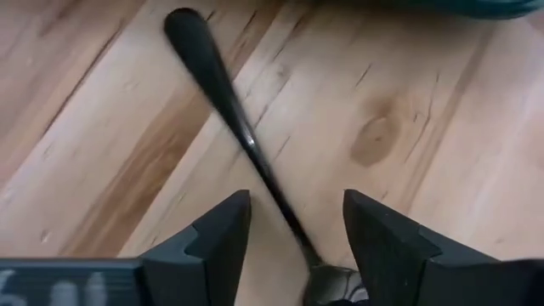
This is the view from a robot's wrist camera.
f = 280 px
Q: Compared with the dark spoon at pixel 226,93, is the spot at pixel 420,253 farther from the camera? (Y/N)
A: N
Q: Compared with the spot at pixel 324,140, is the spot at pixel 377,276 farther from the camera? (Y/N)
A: N
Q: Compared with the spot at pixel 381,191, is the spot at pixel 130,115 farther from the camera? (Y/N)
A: N
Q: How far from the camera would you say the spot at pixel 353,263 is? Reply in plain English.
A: The spot at pixel 353,263 appears at a camera distance of 4.5 inches.
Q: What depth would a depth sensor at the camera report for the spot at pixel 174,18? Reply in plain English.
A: Relative to the camera, the spot at pixel 174,18 sits at a depth of 3.9 inches.
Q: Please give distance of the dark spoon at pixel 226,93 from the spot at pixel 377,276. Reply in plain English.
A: The real-world distance between the dark spoon at pixel 226,93 and the spot at pixel 377,276 is approximately 3.1 inches.
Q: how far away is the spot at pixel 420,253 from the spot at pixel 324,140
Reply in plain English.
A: The segment joining the spot at pixel 324,140 and the spot at pixel 420,253 has a length of 2.3 inches.
